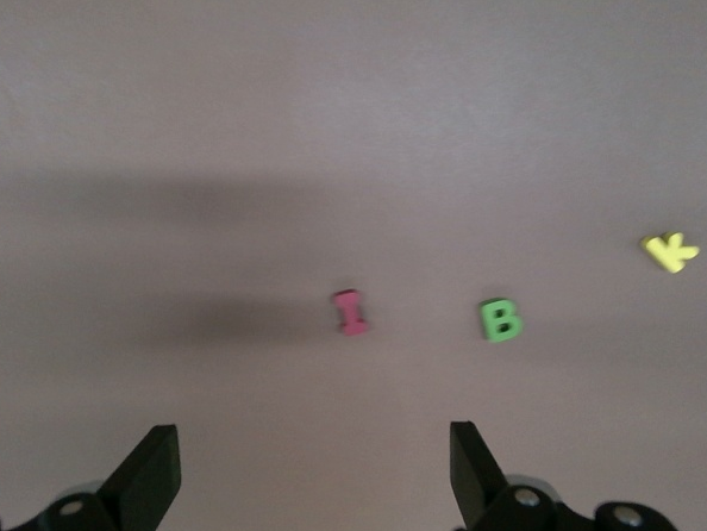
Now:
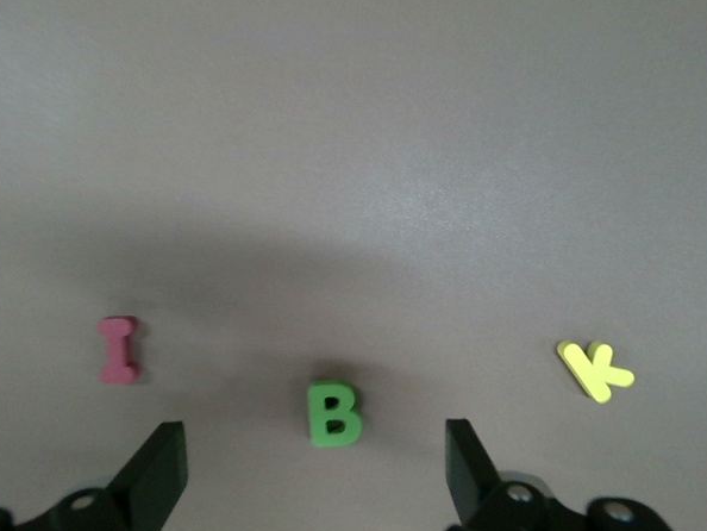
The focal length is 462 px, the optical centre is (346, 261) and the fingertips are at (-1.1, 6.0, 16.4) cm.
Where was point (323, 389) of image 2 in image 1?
[492, 306]
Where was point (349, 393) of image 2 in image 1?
[510, 304]
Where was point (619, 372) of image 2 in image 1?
[687, 249]
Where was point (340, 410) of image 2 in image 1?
[506, 316]
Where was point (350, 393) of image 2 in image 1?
[511, 304]
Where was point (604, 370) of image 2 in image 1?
[676, 251]
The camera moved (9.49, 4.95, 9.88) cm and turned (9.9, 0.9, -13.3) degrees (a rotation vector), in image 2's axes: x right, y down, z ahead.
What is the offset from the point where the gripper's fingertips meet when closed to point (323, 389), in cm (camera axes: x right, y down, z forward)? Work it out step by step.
Same point in image 1: (492, 306)
Lens distortion: small
Corrected for the turn = (492, 306) rotated by (-9.9, -0.9, 13.3) degrees = (465, 421)
Parallax in x = 465 - 323 = 142 px
Pixels from centre = 465 - 346 = 119 px
Depth = (focal length * move right - pixels from centre * move ahead) / parallax = (462 * 9.49 - 119 * 9.88) / 142 = (4384.38 - 1175.72) / 142 = 3208.66 / 142 = 22.6 cm
Right of the camera = (x - centre x) * depth / focal length = (323 - 346) * 22.6 / 462 = -1.1 cm
Down from the camera = (y - centre y) * depth / focal length = (389 - 261) * 22.6 / 462 = 6.3 cm
Offset = (right, down, depth) - fingertips = (-1.1, 6.3, 22.6) - (-1.1, 6.0, 16.4) = (0.0, 0.3, 6.2) cm
Is that point where the fingertips would close? no
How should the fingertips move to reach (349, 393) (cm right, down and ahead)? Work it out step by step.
Same point in image 1: (510, 304)
Lens distortion: small
Corrected for the turn = (510, 304) rotated by (-9.9, -0.9, 13.3) degrees = (484, 423)
Parallax in x = 484 - 349 = 135 px
Pixels from centre = 484 - 346 = 138 px
Depth = (focal length * move right - pixels from centre * move ahead) / parallax = (462 * 9.49 - 138 * 9.88) / 135 = (4384.38 - 1363.44) / 135 = 3020.94 / 135 = 22.4 cm
Right of the camera = (x - centre x) * depth / focal length = (349 - 346) * 22.4 / 462 = 0.1 cm
Down from the camera = (y - centre y) * depth / focal length = (393 - 261) * 22.4 / 462 = 6.4 cm
Offset = (right, down, depth) - fingertips = (0.1, 6.4, 22.4) - (-1.1, 6.0, 16.4) = (1.2, 0.4, 6.0) cm
Is that point where the fingertips would close? no
